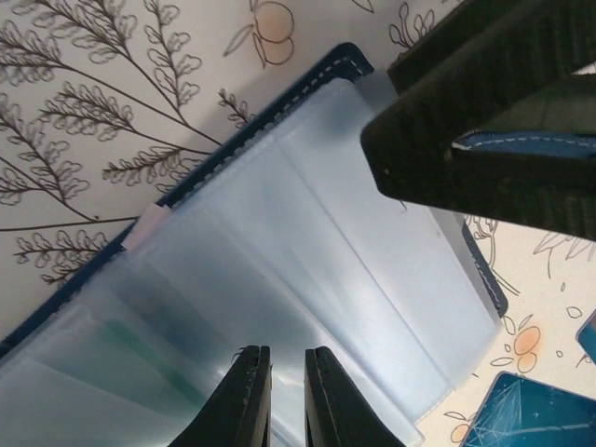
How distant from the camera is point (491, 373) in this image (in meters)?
0.149

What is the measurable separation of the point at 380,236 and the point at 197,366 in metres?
0.055

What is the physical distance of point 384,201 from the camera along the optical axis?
0.103 metres

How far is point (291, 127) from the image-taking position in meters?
0.093

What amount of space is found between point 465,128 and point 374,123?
0.015m

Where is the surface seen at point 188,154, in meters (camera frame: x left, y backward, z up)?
(0.025, -0.091, 0.016)

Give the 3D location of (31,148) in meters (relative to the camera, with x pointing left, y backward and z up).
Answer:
(0.054, -0.079, 0.015)

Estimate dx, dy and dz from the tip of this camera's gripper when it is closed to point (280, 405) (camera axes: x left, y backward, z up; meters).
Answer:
(0.003, -0.010, -0.014)

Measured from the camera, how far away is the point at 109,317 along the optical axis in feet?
0.269

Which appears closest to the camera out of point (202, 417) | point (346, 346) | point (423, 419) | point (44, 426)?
point (202, 417)

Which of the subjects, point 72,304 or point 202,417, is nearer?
point 202,417

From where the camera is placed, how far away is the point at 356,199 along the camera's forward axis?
99 mm

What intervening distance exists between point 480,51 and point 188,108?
0.194ft

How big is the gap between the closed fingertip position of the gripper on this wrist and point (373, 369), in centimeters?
3.3

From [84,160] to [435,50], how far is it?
0.081 meters

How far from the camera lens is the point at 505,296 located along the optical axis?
142 mm

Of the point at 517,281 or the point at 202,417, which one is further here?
the point at 517,281

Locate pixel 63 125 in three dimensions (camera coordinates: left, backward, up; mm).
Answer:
(48, -81, 20)

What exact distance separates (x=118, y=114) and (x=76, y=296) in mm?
41

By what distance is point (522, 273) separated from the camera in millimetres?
142

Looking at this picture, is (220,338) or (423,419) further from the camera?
(423,419)

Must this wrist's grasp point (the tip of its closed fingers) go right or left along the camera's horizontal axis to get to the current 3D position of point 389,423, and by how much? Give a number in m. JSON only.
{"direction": "right", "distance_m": 0.031}

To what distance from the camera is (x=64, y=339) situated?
0.080m

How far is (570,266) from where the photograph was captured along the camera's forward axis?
15.1 centimetres

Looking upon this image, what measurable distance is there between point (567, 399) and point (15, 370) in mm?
197

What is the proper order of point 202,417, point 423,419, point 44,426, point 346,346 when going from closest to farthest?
point 202,417 → point 44,426 → point 346,346 → point 423,419

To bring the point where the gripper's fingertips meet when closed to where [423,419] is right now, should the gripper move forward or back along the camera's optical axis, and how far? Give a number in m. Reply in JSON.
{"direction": "forward", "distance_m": 0.047}
